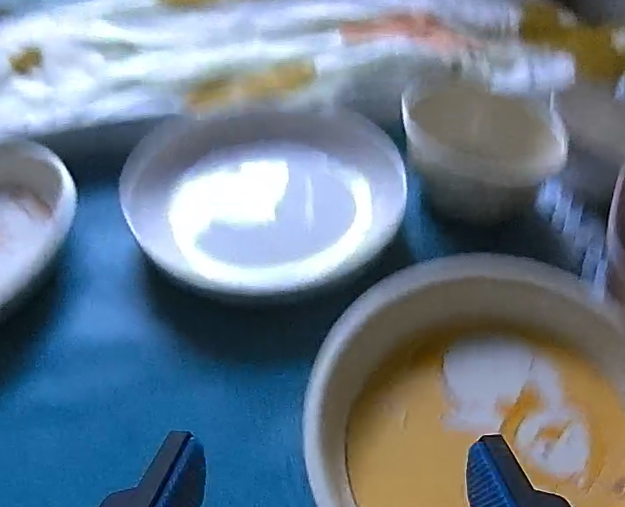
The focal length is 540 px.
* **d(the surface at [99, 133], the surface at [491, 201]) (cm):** 29
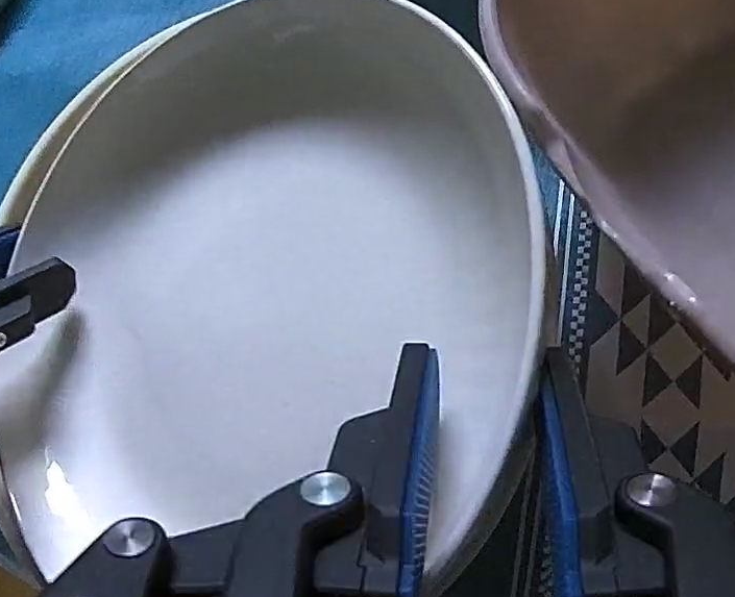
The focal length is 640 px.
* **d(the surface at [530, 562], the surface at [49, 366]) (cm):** 15
